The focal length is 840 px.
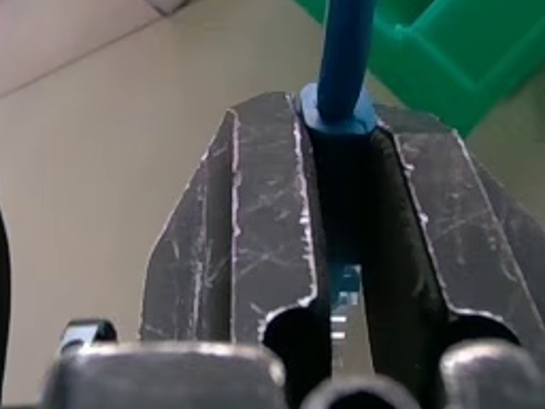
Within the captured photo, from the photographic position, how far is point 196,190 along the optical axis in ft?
0.249

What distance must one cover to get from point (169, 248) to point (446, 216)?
23mm

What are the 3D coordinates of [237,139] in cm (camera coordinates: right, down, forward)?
(-0.3, -0.6, 8.1)

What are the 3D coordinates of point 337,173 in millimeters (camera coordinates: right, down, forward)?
(7, -3, 85)

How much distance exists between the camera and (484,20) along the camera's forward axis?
19.8 centimetres

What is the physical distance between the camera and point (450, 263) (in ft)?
0.221

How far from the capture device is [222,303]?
64 millimetres

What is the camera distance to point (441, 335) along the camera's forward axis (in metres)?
0.064

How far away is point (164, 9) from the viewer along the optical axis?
40.5 centimetres

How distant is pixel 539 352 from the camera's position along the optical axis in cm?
6.2

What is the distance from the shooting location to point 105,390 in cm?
4.9

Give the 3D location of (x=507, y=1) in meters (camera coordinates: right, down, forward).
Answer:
(0.056, -0.048, 0.196)

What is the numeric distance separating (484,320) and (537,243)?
0.012 metres

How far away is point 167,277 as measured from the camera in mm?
69
